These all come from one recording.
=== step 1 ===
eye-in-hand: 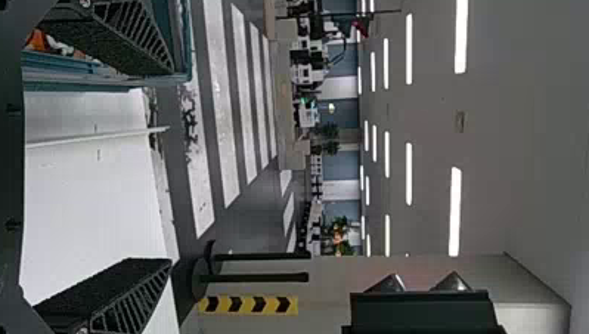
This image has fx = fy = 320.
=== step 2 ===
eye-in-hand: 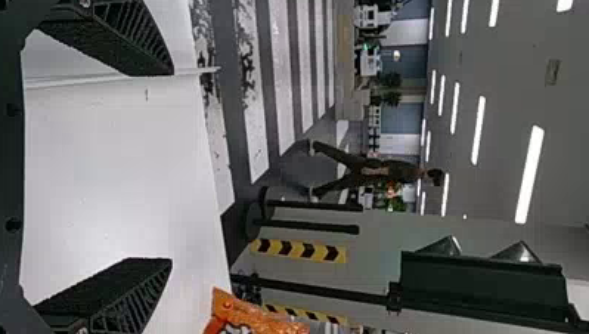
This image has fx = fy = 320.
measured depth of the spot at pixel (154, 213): 0.48 meters
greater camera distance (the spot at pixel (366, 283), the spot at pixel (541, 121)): the spot at pixel (541, 121)
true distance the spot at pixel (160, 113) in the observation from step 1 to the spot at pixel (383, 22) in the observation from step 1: 7.85 meters
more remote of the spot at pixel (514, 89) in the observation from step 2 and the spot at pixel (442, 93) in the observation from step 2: the spot at pixel (442, 93) in the observation from step 2
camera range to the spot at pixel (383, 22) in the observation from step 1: 8.37 meters
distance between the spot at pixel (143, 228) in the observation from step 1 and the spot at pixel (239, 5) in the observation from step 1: 4.25 meters
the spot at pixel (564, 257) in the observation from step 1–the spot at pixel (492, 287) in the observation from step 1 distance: 0.52 meters
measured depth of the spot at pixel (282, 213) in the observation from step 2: 3.25 meters
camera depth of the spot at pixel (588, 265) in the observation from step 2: 2.18 meters
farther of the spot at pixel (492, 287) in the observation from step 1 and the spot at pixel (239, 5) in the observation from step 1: the spot at pixel (239, 5) in the observation from step 1
